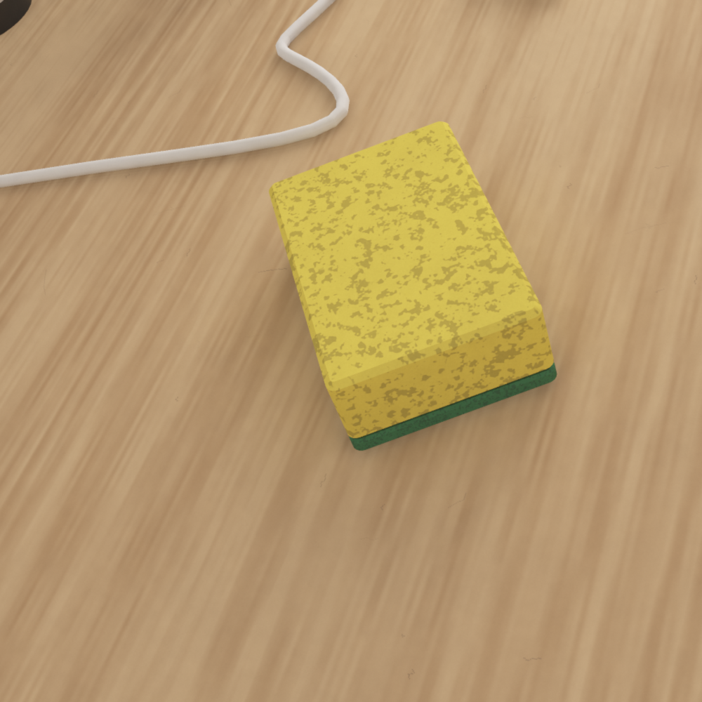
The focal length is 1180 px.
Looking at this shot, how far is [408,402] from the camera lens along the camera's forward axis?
371mm

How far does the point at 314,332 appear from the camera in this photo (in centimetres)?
37.7

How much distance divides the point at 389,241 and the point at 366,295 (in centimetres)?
2.5

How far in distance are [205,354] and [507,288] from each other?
4.92 inches

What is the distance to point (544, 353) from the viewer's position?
370mm

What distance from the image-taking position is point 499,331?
358mm

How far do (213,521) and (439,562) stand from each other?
0.259 ft

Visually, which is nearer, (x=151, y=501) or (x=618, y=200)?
(x=151, y=501)

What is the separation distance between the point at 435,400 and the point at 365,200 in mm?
82

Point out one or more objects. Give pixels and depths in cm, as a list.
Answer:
- sponge (409, 287): 37.8 cm

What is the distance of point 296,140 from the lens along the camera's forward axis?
1.650ft

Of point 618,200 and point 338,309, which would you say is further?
point 618,200

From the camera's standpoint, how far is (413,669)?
1.077 ft

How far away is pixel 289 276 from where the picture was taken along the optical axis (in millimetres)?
450

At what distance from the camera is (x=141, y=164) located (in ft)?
1.708

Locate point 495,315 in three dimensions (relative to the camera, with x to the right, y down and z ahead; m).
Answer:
(0.044, -0.011, 0.360)

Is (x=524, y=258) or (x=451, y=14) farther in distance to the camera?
(x=451, y=14)

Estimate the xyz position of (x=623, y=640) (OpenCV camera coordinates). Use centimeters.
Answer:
(7.3, 7.8, 31.7)
